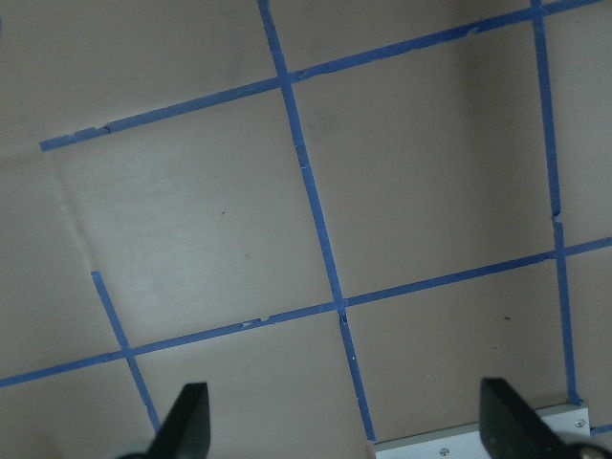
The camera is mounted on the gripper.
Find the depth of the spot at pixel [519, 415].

0.12 metres.

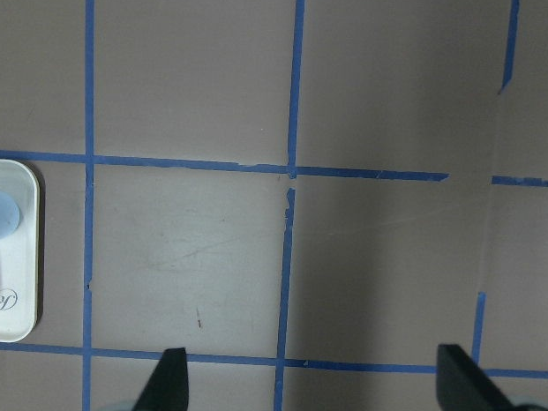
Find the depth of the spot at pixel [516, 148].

0.48 metres.

